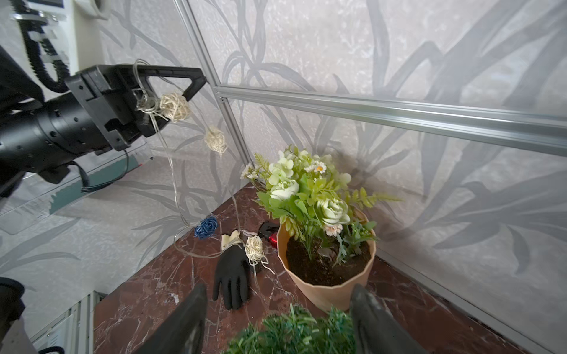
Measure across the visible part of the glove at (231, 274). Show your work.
Actual size: about 23.6 cm
Edge pixels: (228, 309), (236, 230)
Size in pixels = sqrt((236 - 228)^2 + (309 - 230)^2) = 79 px
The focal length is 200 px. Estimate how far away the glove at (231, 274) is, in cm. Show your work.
Distance from the camera = focal length * actual size / size in pixels = 200 * 23.6 / 79 = 59.7 cm
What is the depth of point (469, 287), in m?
0.41
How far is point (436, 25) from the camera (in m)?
0.24
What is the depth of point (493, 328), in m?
0.39
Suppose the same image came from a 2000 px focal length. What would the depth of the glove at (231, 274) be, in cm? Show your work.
Distance from the camera = focal length * actual size / size in pixels = 2000 * 23.6 / 79 = 597.5 cm
